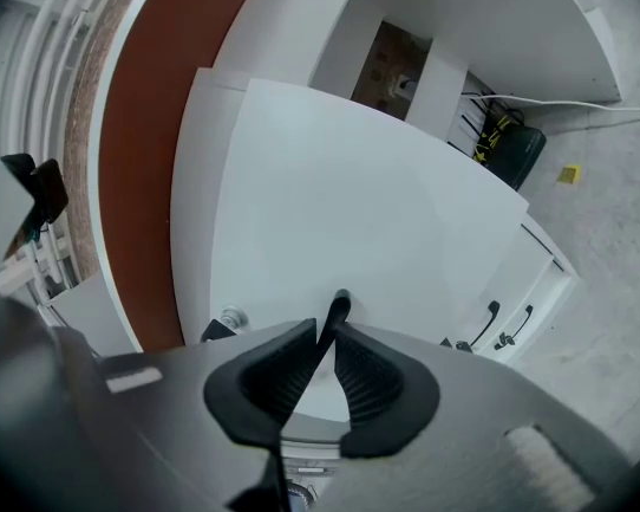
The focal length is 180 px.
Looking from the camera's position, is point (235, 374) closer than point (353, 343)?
Yes

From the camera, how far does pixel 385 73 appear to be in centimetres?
54.4

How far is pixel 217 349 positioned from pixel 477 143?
1213mm

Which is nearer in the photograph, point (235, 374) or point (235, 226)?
point (235, 374)

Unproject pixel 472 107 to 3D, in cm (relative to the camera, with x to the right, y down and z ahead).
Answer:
(76.4, -72.1, 52.7)

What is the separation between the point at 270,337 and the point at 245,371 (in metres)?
0.027

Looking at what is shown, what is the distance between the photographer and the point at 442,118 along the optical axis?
19.57 inches

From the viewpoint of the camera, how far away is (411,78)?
1.736 ft

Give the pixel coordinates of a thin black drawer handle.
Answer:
(340, 303)

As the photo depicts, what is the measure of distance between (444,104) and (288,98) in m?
0.819

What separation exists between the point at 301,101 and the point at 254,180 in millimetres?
54

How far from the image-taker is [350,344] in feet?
0.314

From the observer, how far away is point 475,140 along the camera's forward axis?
2.047 feet

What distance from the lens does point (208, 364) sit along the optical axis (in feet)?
0.195

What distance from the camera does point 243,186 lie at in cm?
10.0

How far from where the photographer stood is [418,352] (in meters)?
0.069

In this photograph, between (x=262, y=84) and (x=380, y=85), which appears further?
(x=380, y=85)

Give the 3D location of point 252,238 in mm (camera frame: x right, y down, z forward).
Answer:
(-46, -12, 118)
